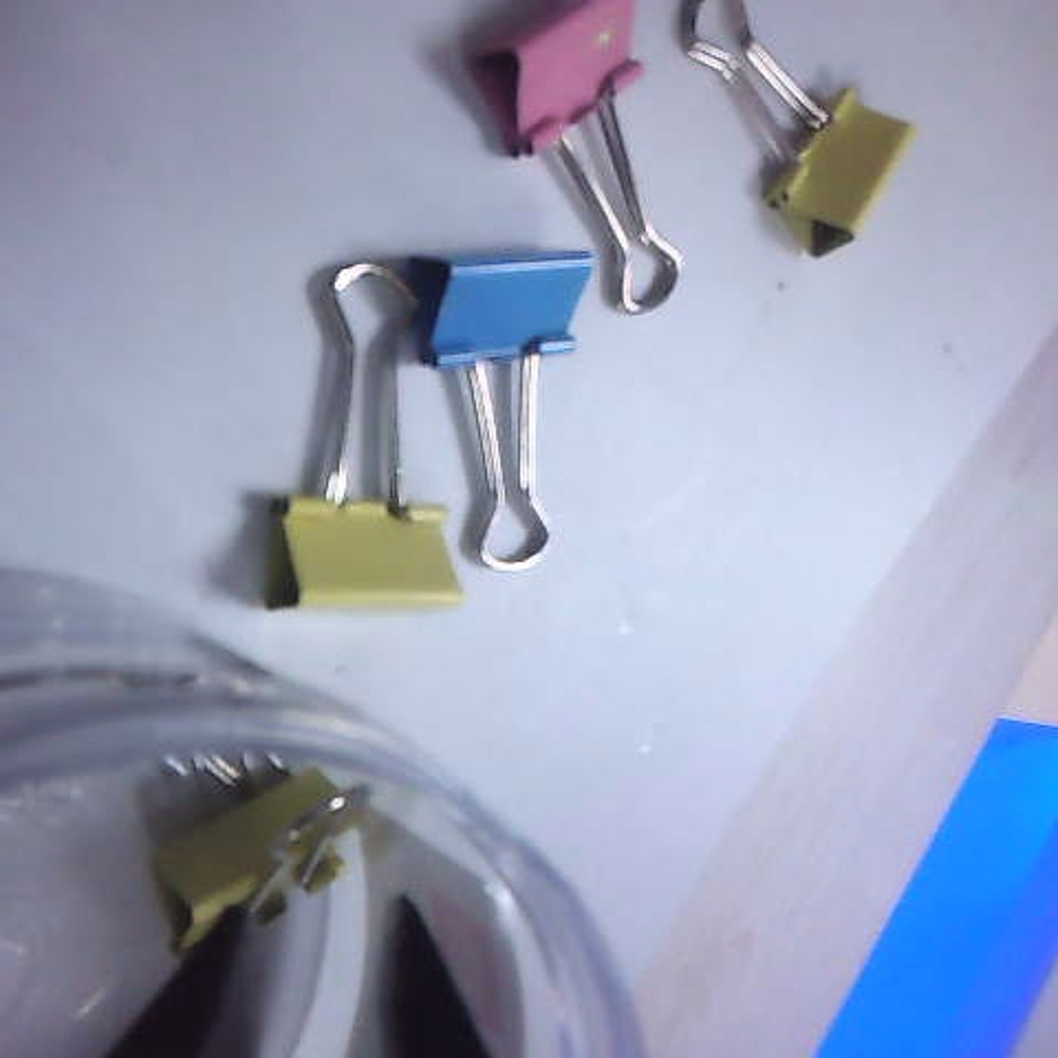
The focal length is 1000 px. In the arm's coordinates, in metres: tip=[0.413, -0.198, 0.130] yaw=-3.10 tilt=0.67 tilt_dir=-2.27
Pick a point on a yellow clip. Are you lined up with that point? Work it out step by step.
Yellow clip: pixel (825, 192)
Where the gripper would land if lowered straight down: (195, 800)
Gap right in the picture: about 0.110 m
Gap up in the picture: about 0.098 m
Picture right, in the arm's axes = (cos(yaw), sin(yaw)) = (cos(-3.10), sin(-3.10)) = (-0.999, -0.042)
Picture up, in the arm's axes = (-sin(yaw), cos(yaw)) = (0.042, -0.999)
Move = gap right * picture right + gap up * picture up = 0.110 * (-0.999, -0.042) + 0.098 * (0.042, -0.999) = (-0.106, -0.103) m
New position = tip + move = (0.413, -0.198) + (-0.106, -0.103) = (0.307, -0.301) m
Distance to move = sqrt((-0.106)^2 + (-0.103)^2) = 0.148 m
Lined up (within 0.02 m)? 0.148 >= 0.02, so no
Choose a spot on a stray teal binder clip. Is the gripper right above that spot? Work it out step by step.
Stray teal binder clip: pixel (490, 307)
Where the gripper would land if lowered straight down: (195, 800)
Gap right in the picture: about 0.039 m
Gap up in the picture: about 0.068 m
Picture right, in the arm's axes = (cos(yaw), sin(yaw)) = (cos(-3.10), sin(-3.10)) = (-0.999, -0.042)
Picture up, in the arm's axes = (-sin(yaw), cos(yaw)) = (0.042, -0.999)
Move = gap right * picture right + gap up * picture up = 0.039 * (-0.999, -0.042) + 0.068 * (0.042, -0.999) = (-0.036, -0.070) m
New position = tip + move = (0.413, -0.198) + (-0.036, -0.070) = (0.377, -0.268) m
Distance to move = sqrt((-0.036)^2 + (-0.070)^2) = 0.079 m
Lined up (within 0.02 m)? 0.079 >= 0.02, so no
